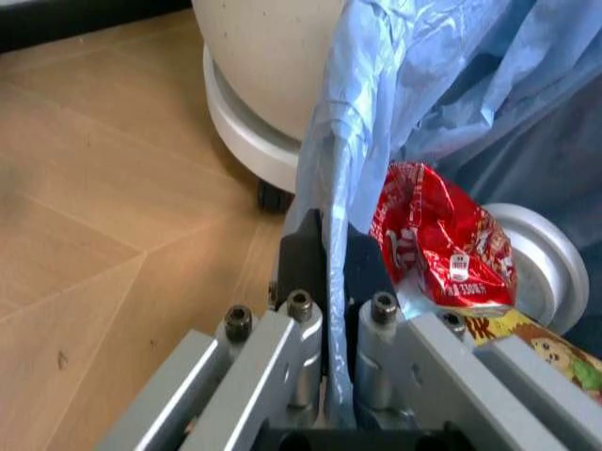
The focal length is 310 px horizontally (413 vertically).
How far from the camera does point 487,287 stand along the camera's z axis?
182 millimetres

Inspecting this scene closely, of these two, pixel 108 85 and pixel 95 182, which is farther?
pixel 108 85

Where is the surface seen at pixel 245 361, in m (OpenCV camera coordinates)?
(-0.012, 0.024, 0.071)

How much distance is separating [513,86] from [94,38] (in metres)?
0.726

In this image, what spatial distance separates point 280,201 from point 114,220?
25.3 centimetres

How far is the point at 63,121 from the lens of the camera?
1.711ft

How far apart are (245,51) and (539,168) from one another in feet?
0.893

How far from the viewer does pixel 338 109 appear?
0.352 ft

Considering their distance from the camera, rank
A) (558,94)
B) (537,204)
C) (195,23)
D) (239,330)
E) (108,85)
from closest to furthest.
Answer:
(239,330) → (558,94) → (537,204) → (108,85) → (195,23)

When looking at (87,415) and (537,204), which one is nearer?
(537,204)

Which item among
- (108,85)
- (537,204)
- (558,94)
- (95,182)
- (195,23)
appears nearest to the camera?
(558,94)

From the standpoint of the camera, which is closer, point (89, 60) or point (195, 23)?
point (89, 60)

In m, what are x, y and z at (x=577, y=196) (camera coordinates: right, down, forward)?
(0.177, -0.014, 0.191)

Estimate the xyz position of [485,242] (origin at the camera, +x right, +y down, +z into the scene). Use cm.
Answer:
(11.6, 0.8, 18.6)

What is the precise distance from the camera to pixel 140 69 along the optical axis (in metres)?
0.588

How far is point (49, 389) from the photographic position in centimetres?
36.3

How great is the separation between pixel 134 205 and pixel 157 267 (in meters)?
0.093

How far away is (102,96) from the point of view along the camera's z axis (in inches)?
21.74

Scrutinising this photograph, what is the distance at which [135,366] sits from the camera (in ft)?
1.253

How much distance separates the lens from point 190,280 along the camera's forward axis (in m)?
0.433

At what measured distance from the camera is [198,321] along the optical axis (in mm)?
412

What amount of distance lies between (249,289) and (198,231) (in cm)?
10.7

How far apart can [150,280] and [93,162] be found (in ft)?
0.652
